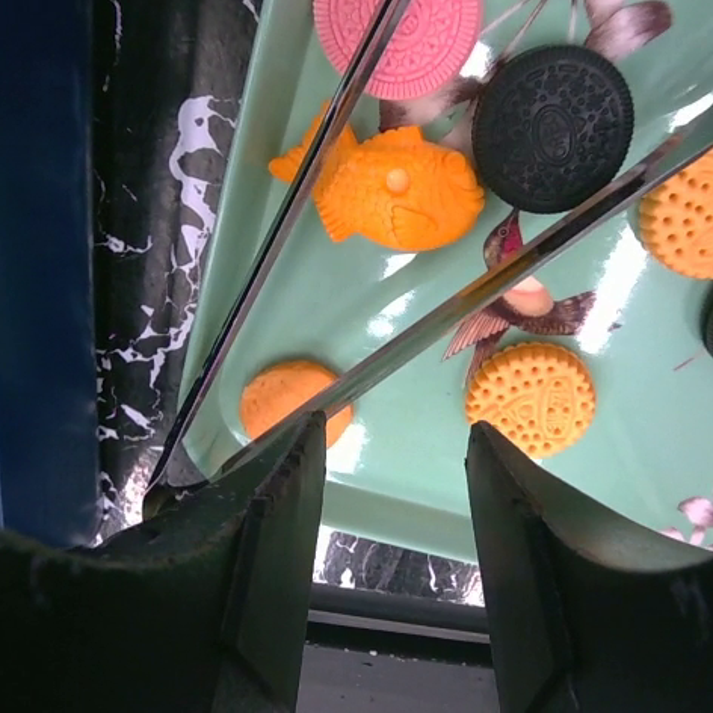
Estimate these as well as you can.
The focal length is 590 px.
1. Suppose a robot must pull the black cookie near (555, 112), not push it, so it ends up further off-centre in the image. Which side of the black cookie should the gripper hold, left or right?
right
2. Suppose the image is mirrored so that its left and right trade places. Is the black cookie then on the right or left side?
left
